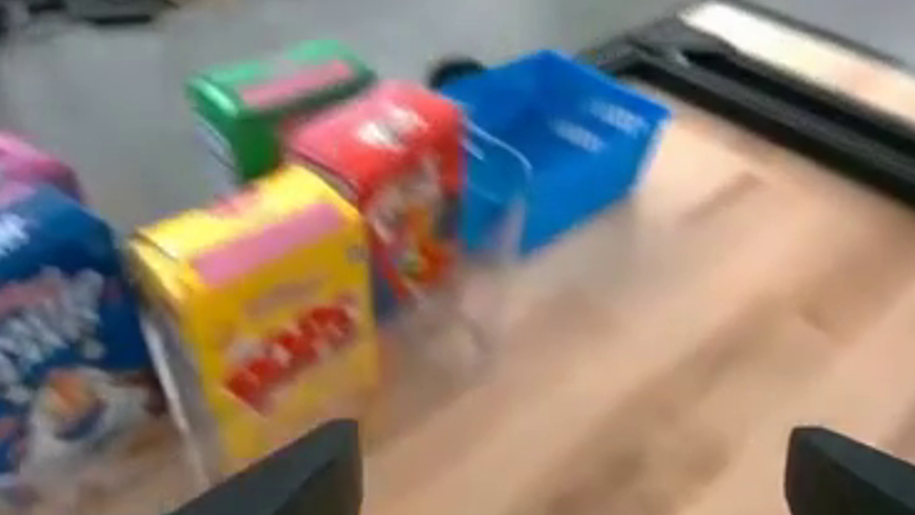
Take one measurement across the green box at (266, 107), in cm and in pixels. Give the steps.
Real size ≈ 7.9 cm
Edge pixels: (203, 139), (358, 61)
Apparent size = √((358 − 203)² + (139 − 61)²) = 174 px
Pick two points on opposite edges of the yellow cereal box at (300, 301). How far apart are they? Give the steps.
Real size ≈ 7.5 cm
Edge pixels: (185, 351), (370, 272)
Apparent size = √((370 − 185)² + (351 − 272)²) = 201 px
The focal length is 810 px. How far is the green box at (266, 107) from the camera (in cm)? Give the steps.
Depth = focal length × real size ÷ apparent size = 810 × 7.9 ÷ 174 = 36.8 cm
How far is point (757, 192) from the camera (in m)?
0.540
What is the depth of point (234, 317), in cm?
27.4
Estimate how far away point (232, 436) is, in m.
0.303
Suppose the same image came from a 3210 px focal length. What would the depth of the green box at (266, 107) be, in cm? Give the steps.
Depth = focal length × real size ÷ apparent size = 3210 × 7.9 ÷ 174 = 145.7 cm
